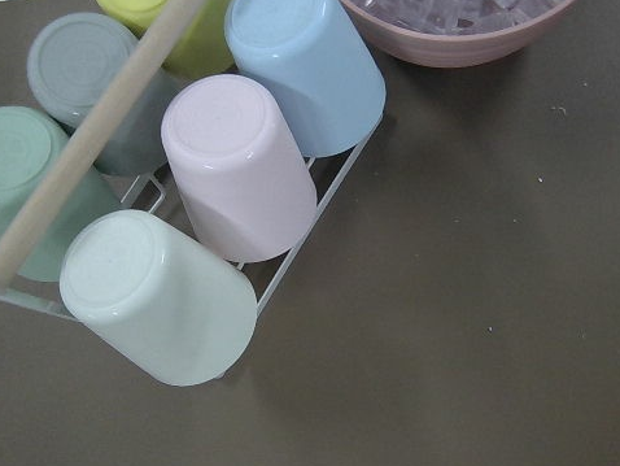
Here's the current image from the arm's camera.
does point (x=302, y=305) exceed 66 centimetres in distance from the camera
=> No.
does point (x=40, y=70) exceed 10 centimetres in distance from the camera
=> Yes.
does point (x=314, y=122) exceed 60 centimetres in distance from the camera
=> No.
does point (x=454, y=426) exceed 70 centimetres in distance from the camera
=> No.
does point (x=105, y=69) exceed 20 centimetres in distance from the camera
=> Yes.
